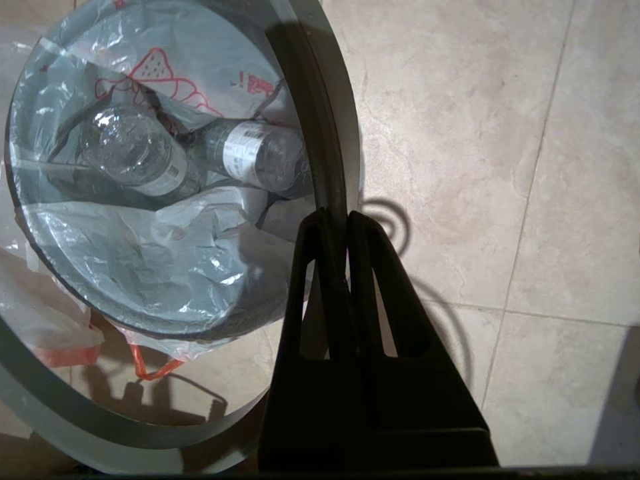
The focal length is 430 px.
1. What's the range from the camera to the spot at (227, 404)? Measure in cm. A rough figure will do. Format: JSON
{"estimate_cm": 64}
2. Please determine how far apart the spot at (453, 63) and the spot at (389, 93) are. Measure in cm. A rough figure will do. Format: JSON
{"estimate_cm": 8}
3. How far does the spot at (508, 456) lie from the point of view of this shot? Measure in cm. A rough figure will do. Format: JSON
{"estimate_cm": 65}
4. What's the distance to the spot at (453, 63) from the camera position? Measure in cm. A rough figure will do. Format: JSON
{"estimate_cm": 53}
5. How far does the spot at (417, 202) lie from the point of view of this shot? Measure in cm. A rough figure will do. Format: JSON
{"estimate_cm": 57}
